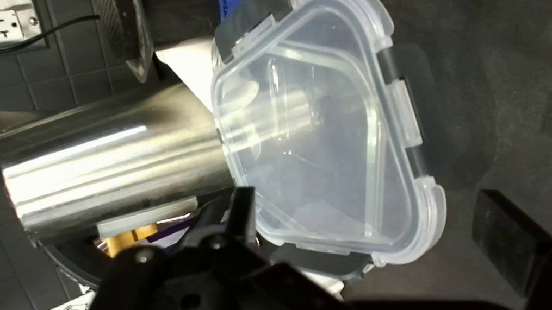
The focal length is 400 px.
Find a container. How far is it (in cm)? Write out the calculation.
Location: (316, 121)
Endpoints: (286, 14), (358, 252)
Size in pixels = sqrt((358 - 286)^2 + (252 - 14)^2) = 249 px
Actual size ≈ 14.5 cm
Depth = focal length * actual size / size in pixels = 400 * 14.5 / 249 = 23.3 cm
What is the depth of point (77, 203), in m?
0.39
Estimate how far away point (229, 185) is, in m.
0.47
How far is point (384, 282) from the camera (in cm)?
33.5
